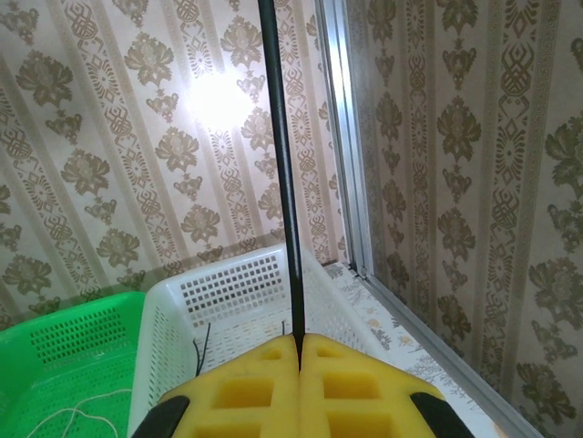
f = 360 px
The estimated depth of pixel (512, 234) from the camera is 36.4 centimeters.
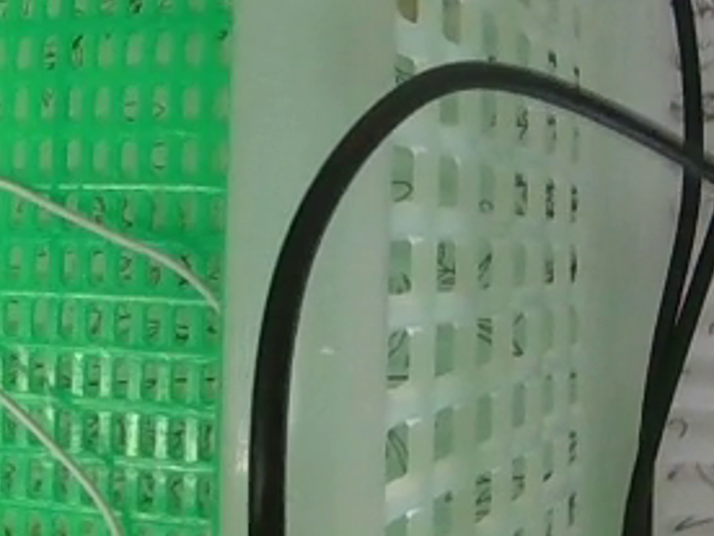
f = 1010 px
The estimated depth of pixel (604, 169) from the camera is 17.9 centimeters.
